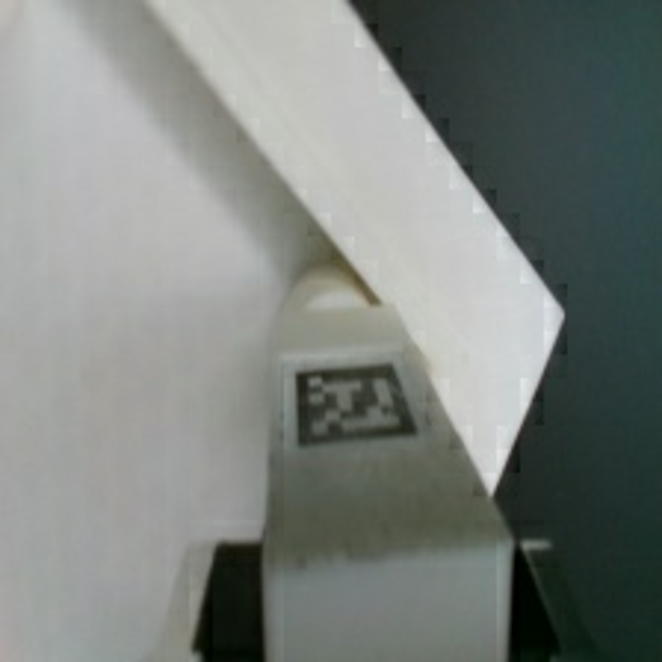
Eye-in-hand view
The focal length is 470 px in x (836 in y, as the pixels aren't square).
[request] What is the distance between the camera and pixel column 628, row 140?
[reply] 15.2 centimeters
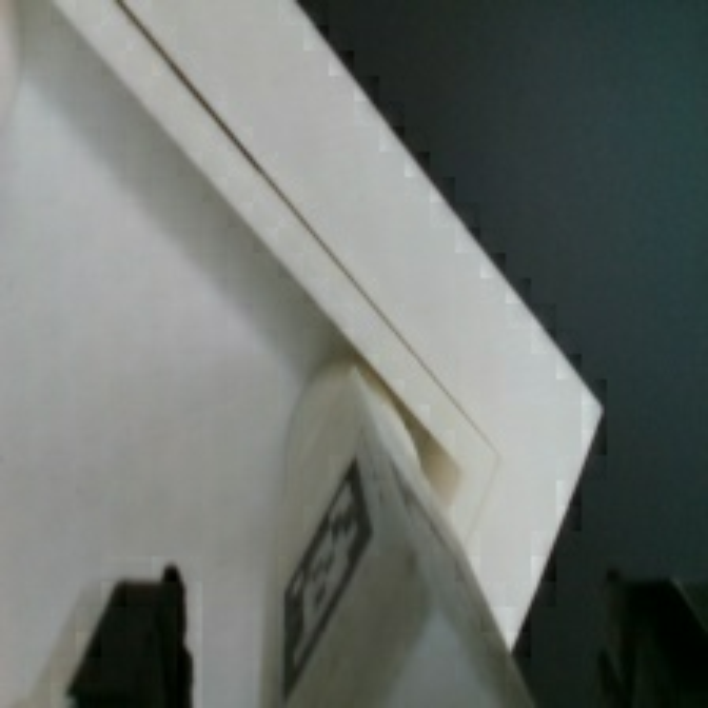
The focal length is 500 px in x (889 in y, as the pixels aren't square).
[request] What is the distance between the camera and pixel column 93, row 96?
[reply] 12.5 centimeters
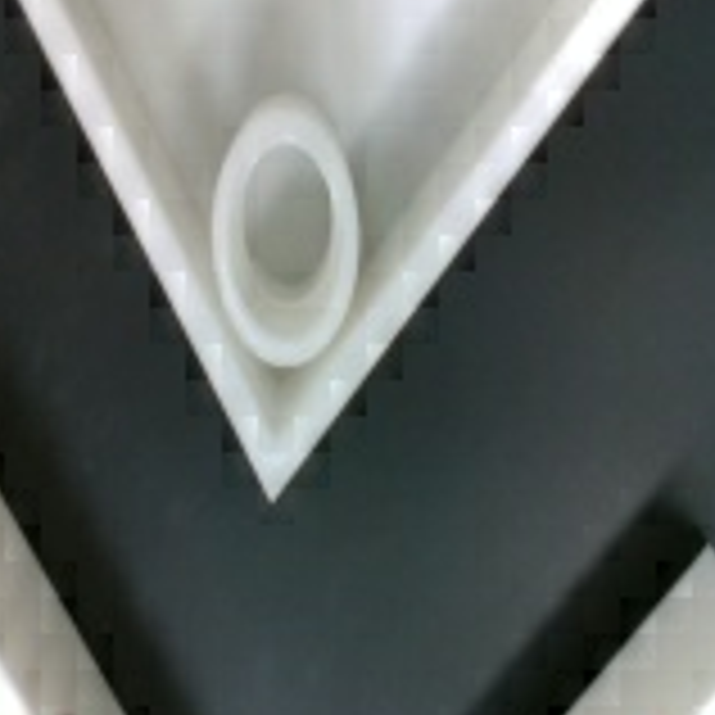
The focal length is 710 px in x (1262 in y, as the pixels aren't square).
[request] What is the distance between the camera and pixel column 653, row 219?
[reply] 19.1 centimeters
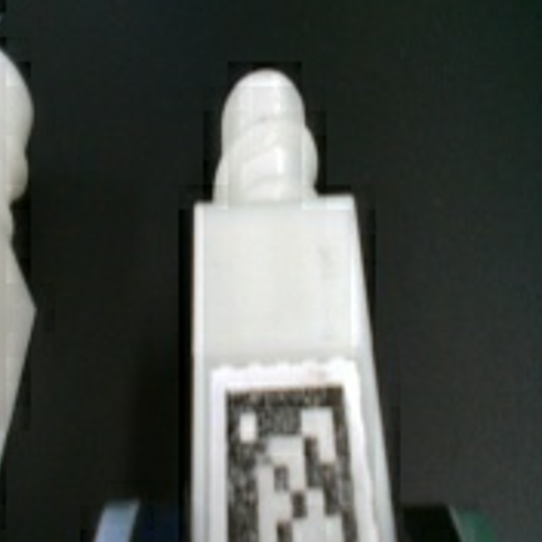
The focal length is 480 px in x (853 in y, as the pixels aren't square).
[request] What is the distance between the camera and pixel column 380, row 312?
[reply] 11.8 centimeters
